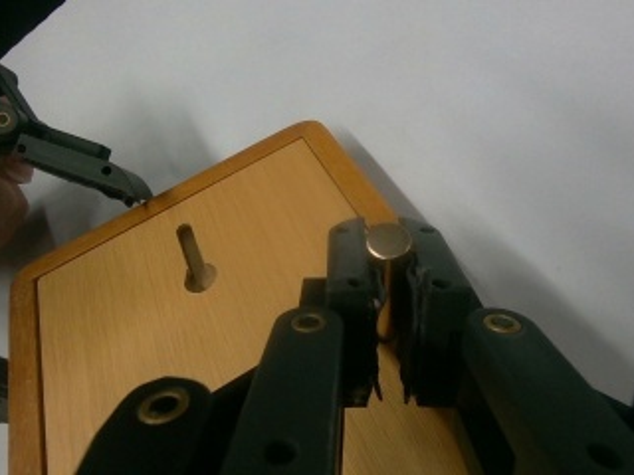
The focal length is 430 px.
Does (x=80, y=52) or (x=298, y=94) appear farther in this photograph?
(x=80, y=52)

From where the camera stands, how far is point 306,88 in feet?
0.642

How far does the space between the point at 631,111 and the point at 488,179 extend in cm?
4.5

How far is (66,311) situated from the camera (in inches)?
4.90

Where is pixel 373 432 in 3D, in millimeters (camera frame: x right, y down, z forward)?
(11, 37, 82)

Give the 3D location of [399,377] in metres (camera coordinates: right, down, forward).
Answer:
(0.016, 0.028, 0.085)

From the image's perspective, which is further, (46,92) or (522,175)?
(46,92)

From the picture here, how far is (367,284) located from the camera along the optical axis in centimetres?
7.7

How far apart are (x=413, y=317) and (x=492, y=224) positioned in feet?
0.215

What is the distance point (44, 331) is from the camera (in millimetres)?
121

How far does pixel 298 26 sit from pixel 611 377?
0.659ft

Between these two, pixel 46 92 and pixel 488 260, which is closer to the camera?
pixel 488 260

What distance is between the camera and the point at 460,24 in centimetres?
16.9

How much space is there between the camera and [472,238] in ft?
0.429

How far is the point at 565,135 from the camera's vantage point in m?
0.130

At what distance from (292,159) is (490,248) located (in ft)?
0.222

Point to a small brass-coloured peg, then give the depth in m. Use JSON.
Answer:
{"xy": [389, 242], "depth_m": 0.086}

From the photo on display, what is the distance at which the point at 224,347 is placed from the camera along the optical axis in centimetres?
10.0
